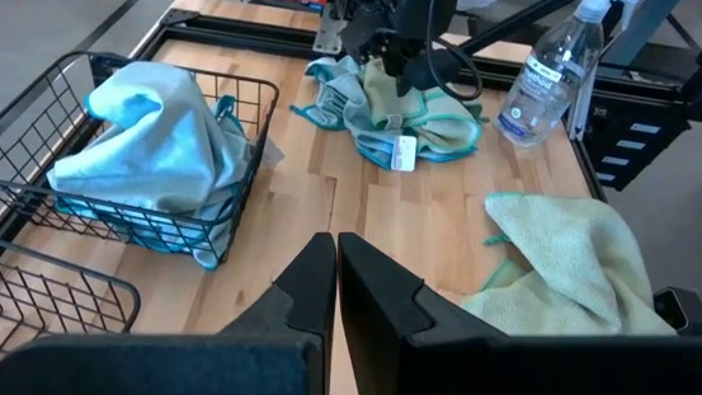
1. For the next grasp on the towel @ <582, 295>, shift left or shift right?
right
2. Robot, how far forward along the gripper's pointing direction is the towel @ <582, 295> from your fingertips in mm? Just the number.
257
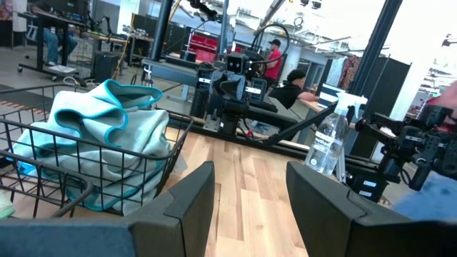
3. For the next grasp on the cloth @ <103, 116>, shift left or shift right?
left
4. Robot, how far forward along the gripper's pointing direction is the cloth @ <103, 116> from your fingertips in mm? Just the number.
238
